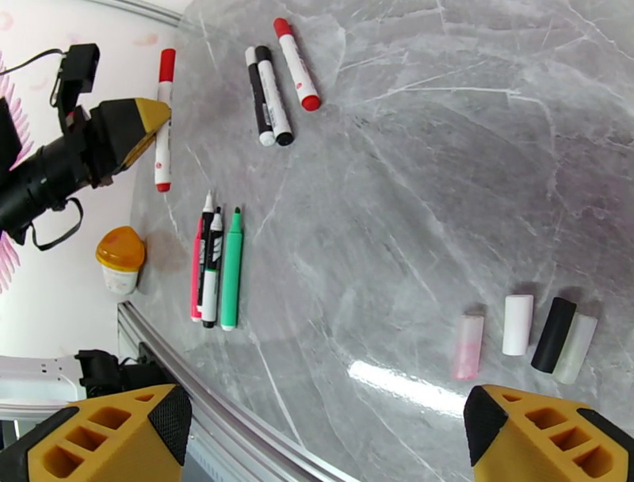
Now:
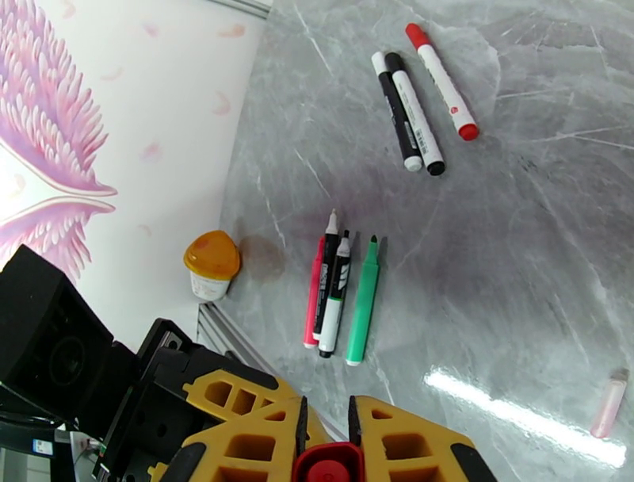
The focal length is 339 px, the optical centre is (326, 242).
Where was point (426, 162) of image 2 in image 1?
[275, 135]
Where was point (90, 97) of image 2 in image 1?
[20, 107]
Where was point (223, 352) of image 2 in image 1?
[137, 344]
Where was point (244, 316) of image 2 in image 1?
[150, 305]
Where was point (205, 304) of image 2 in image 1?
[123, 303]
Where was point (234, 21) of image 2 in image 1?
[148, 30]
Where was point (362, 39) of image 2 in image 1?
[244, 37]
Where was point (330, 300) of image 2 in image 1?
[207, 272]
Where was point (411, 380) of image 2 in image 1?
[277, 338]
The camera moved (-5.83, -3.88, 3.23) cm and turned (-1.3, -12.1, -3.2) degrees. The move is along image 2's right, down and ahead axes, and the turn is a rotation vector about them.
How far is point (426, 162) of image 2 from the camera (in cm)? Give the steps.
Match in image 1: (275, 135)
Lens distortion: too large to triangulate
Estimated depth ≈ 25.2 cm
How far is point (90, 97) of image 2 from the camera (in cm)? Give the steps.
Match in image 1: (20, 107)
Lens distortion: too large to triangulate
Estimated depth ≈ 51.2 cm
